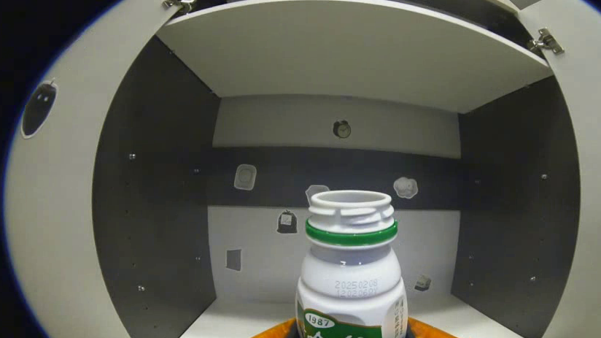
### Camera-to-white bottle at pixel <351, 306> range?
2.7 in

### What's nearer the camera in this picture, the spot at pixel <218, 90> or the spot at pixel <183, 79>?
the spot at pixel <183, 79>

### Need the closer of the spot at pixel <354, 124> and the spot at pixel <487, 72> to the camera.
the spot at pixel <487, 72>

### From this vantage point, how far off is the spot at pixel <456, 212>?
14.5 in

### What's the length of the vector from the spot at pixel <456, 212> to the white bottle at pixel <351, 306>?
16.2 in

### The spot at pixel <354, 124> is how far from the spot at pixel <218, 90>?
10.3 in

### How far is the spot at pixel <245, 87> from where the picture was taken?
15.5 in

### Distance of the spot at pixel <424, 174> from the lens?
15.1 in

